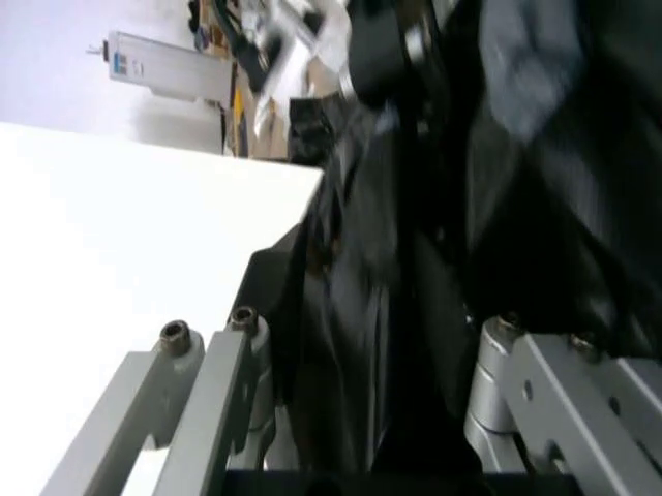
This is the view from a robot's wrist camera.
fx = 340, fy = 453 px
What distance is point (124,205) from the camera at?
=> It's roughly 48.5 cm from the lens.
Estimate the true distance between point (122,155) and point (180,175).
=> It's about 8.9 cm.
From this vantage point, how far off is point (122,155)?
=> Maybe 53.0 cm.
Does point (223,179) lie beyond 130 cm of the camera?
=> no
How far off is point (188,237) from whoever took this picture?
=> 49.6 cm from the camera.
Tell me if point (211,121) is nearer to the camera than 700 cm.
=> yes
